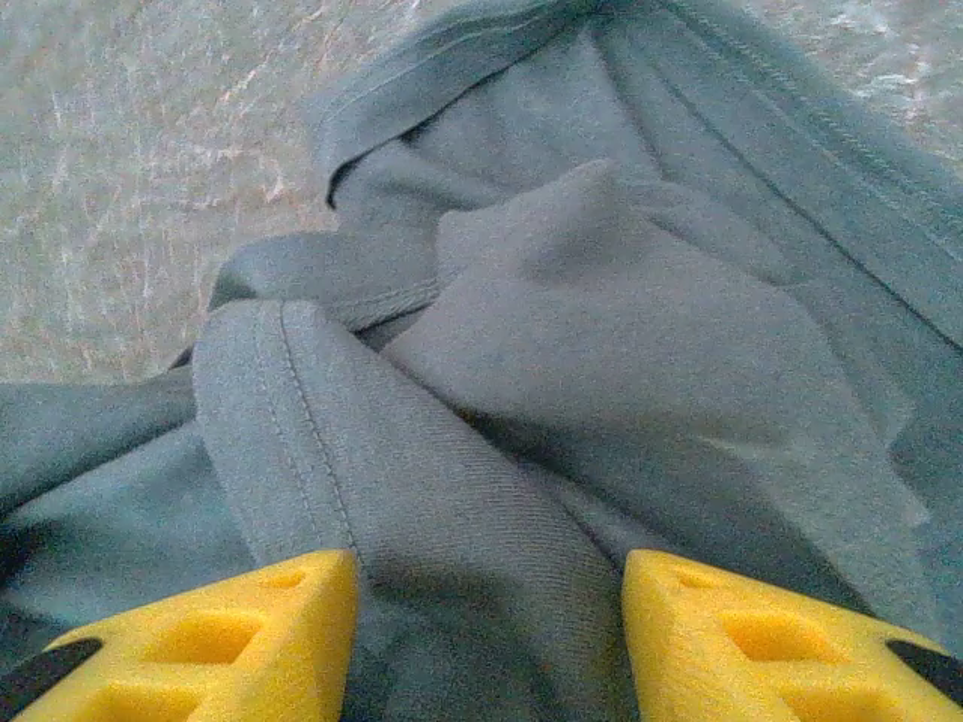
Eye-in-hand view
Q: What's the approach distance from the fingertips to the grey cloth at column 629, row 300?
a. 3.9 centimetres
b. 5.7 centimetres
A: a
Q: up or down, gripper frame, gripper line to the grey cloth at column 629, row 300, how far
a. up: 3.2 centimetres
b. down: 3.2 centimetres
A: a
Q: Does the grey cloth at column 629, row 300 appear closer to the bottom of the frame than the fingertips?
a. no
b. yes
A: a
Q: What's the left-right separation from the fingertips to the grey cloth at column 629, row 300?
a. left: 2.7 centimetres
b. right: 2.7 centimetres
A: b
